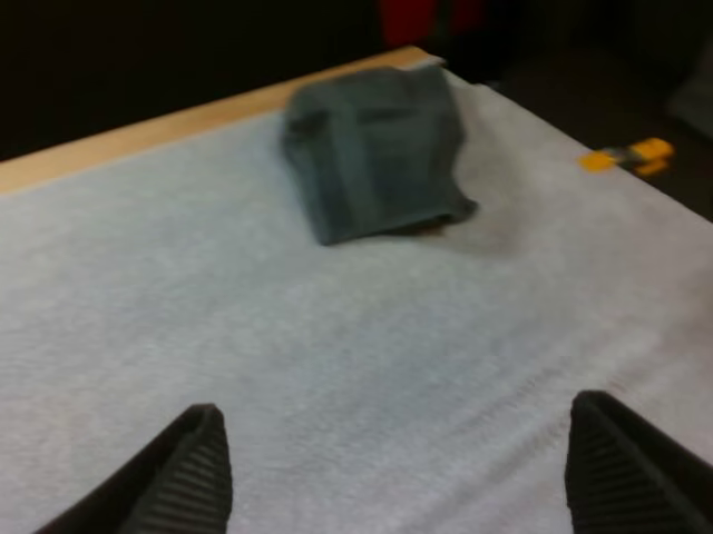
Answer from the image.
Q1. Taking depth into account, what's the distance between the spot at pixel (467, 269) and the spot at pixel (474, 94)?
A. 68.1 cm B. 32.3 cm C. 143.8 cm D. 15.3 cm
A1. B. 32.3 cm

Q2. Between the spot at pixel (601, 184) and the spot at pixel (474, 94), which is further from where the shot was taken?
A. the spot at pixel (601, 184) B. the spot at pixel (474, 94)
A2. B. the spot at pixel (474, 94)

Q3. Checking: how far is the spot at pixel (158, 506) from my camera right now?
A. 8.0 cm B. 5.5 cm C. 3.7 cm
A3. A. 8.0 cm

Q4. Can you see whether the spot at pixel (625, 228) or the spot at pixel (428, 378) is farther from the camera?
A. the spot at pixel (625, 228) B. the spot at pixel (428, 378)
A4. A. the spot at pixel (625, 228)

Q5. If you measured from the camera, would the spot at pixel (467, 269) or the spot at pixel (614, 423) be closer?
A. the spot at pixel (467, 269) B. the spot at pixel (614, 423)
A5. B. the spot at pixel (614, 423)

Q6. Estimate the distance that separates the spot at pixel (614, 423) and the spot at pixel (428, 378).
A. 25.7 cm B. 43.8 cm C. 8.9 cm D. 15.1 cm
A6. B. 43.8 cm

